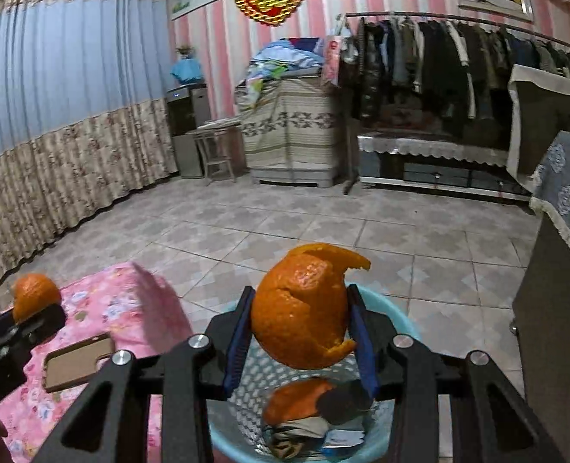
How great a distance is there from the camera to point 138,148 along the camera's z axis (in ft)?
8.264

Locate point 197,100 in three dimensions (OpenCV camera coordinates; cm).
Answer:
(-97.7, -141.3, 253.1)

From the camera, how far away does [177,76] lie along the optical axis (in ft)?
7.823

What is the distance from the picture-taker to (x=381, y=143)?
1844 millimetres

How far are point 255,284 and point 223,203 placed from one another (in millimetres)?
1080

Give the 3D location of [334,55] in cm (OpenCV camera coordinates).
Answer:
(33.9, -124.3, 155.4)

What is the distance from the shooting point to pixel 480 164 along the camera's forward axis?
1.563 meters

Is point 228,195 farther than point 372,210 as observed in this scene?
Yes

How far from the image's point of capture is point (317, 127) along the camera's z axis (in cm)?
190.8

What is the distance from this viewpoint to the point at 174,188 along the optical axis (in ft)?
8.611

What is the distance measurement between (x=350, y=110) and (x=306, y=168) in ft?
2.042

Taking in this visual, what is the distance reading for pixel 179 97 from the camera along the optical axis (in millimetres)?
2483

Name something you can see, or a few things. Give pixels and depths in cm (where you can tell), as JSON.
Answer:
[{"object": "curled orange peel", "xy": [302, 310], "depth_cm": 9.6}, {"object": "pink floral cloth", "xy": [125, 310], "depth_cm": 33.4}, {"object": "light blue perforated basket", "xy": [403, 322]}, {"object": "flat brown phone case", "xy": [77, 362]}]

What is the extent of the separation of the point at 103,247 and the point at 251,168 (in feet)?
4.692

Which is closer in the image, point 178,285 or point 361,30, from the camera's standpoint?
point 178,285

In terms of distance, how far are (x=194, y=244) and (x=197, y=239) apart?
0.201ft

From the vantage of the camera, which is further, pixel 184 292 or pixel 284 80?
pixel 284 80

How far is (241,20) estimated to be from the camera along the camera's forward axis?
2.067m
